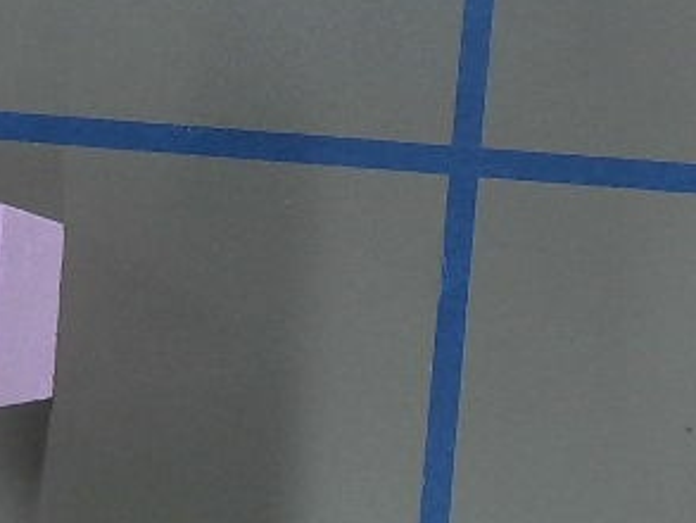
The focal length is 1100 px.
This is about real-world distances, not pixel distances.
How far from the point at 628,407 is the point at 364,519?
9.7 centimetres

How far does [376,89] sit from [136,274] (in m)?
0.10

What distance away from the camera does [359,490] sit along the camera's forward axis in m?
0.37

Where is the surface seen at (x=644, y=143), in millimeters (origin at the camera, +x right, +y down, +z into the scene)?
(101, -40, 375)

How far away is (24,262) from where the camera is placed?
34.1 cm

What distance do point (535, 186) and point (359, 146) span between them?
0.202ft

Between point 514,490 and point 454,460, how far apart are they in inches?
0.88

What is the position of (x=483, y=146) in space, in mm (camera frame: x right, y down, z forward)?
(46, -40, 377)

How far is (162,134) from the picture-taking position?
380mm

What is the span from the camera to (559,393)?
372 mm

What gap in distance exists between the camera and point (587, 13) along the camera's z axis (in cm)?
37.7

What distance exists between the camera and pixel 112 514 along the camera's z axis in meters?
0.38

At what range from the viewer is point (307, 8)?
1.248 ft

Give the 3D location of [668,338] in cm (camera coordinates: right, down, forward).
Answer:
(10.8, 2.6, 37.2)

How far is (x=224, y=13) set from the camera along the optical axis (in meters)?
0.38

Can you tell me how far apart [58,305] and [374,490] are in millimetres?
126

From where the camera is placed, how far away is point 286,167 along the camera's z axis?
37.8 centimetres

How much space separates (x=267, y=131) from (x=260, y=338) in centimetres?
7.2
